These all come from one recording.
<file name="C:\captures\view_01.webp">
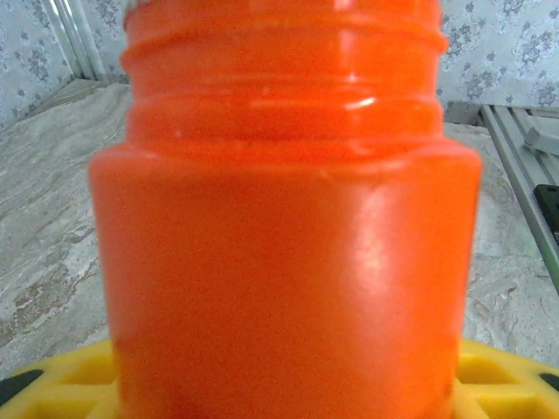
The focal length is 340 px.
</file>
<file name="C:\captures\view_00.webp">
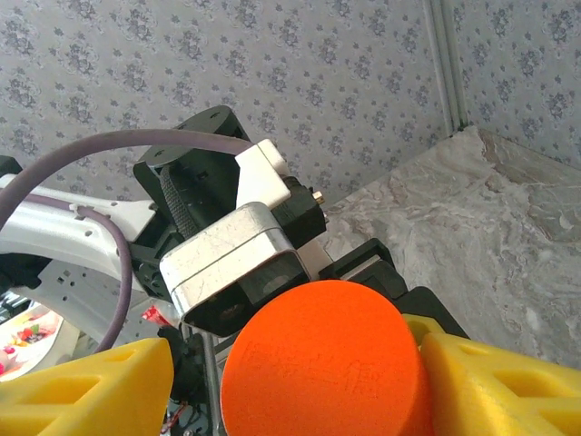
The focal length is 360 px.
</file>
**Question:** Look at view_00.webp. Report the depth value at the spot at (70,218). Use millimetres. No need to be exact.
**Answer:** 288 mm

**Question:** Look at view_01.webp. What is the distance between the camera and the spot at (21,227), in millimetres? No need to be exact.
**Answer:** 366 mm

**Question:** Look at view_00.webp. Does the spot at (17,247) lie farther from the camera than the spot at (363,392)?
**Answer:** yes

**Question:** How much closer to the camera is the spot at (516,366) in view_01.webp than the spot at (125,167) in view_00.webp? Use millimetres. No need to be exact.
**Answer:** 644 mm

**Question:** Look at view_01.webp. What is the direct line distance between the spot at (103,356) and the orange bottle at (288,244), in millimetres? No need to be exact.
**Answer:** 52 mm

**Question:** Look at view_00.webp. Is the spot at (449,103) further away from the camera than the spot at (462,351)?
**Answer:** yes

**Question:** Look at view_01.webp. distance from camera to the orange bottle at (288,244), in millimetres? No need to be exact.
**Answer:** 43 mm

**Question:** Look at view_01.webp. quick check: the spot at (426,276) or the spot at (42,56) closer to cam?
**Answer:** the spot at (426,276)

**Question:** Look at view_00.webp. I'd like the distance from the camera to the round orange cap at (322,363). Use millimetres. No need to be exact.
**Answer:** 82 mm

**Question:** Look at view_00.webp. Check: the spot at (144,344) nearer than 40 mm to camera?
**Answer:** no

